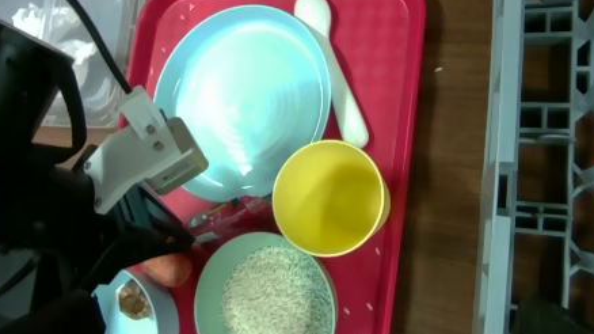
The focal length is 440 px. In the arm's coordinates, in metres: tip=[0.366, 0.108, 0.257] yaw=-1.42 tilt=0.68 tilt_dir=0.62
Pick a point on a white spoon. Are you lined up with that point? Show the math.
White spoon: pixel (311, 6)
Where the gripper would land if lowered straight down: (422, 252)
Offset right in the image: about -0.089 m
Offset up in the image: about 0.215 m
Image right, in the arm's axes = (cos(yaw), sin(yaw)) = (cos(-1.42), sin(-1.42)) = (0.150, -0.989)
Image up, in the arm's axes = (-sin(yaw), cos(yaw)) = (0.989, 0.150)
Move = offset right * image right + offset up * image up = -0.089 * (0.150, -0.989) + 0.215 * (0.989, 0.150) = (0.199, 0.120) m
Goal = tip + move = (0.366, 0.108) + (0.199, 0.120) = (0.565, 0.228) m
Distance to move = sqrt(0.199^2 + 0.120^2) = 0.232 m
Lined up (within 0.02 m)? 0.232 >= 0.02, so no
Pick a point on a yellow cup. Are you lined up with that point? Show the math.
Yellow cup: pixel (331, 196)
Where the gripper would land if lowered straight down: (422, 252)
Offset right in the image: about -0.070 m
Offset up in the image: about 0.044 m
Image right, in the arm's axes = (cos(yaw), sin(yaw)) = (cos(-1.42), sin(-1.42)) = (0.150, -0.989)
Image up, in the arm's axes = (-sin(yaw), cos(yaw)) = (0.989, 0.150)
Move = offset right * image right + offset up * image up = -0.070 * (0.150, -0.989) + 0.044 * (0.989, 0.150) = (0.033, 0.076) m
Goal = tip + move = (0.366, 0.108) + (0.033, 0.076) = (0.399, 0.184) m
Distance to move = sqrt(0.033^2 + 0.076^2) = 0.083 m
Lined up (within 0.02 m)? 0.083 >= 0.02, so no
